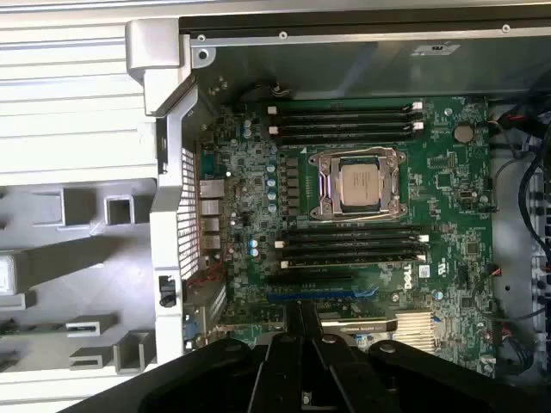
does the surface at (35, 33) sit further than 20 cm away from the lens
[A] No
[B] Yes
[B] Yes
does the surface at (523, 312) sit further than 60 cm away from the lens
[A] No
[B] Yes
[A] No
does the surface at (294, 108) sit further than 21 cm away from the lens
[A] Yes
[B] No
[A] Yes
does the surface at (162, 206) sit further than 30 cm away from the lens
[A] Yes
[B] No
[B] No
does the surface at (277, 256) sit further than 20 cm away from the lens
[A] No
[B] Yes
[B] Yes
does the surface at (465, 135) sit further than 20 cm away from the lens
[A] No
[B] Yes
[B] Yes
